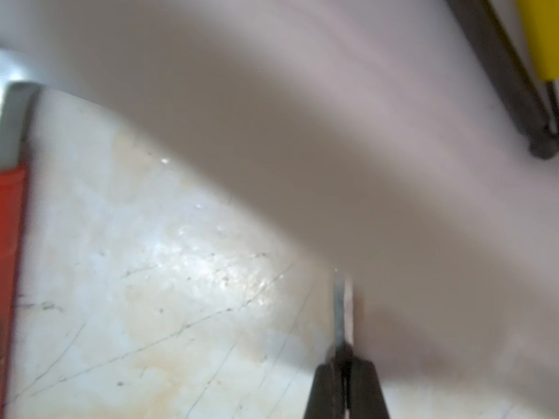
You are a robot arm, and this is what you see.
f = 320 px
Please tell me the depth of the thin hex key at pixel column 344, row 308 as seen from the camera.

I'd estimate 8.7 centimeters.

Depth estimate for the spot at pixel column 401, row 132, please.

That's 7.0 centimeters.

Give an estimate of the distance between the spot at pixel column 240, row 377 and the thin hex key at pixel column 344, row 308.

~4.0 centimeters

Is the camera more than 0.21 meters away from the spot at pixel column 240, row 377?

No

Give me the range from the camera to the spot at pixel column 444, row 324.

Roughly 8.2 centimeters from the viewpoint.

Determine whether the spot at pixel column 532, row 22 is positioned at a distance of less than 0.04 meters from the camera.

No

